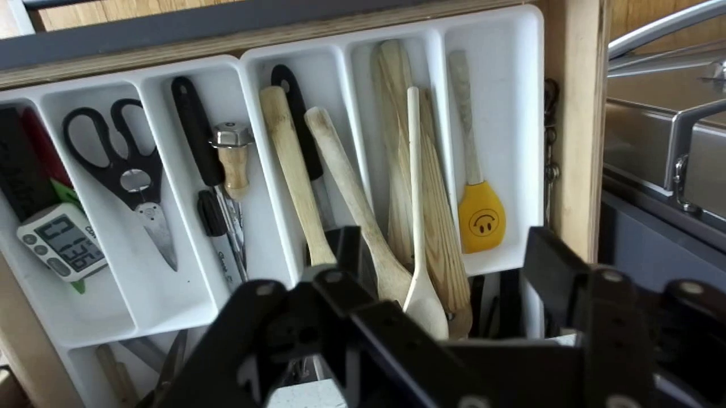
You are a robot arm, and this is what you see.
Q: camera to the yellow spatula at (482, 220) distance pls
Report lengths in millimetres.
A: 490 millimetres
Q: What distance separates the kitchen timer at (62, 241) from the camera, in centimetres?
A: 44.7 centimetres
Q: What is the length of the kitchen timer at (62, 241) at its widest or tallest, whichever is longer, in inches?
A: 3.4 inches
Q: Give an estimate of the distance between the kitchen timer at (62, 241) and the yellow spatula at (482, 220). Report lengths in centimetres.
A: 46.6 centimetres
